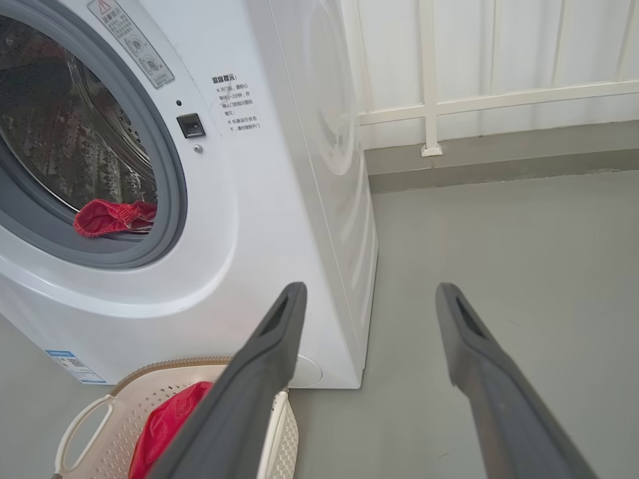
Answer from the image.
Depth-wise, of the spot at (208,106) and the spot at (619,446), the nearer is the spot at (208,106).
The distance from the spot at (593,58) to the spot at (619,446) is 1.08m.
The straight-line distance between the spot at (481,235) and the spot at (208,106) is 0.72m.
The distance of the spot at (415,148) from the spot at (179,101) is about 1.00m.
